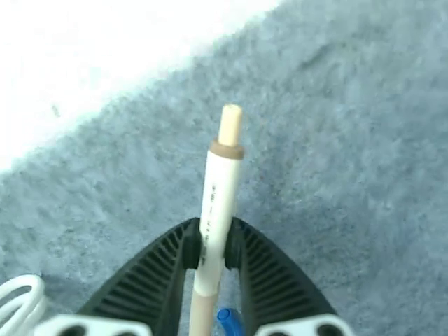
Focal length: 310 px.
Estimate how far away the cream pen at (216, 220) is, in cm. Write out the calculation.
Actual span ≈ 1.1 cm
Edge pixels: (201, 218), (230, 223)
Apparent span = √((230 - 201)² + (223 - 218)²) = 29 px
Distance from the camera = focal length · actual span / apparent span = 310 · 1.1 / 29 = 11.8 cm
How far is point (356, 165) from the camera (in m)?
0.146
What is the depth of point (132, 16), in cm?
12.0
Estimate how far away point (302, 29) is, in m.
0.122
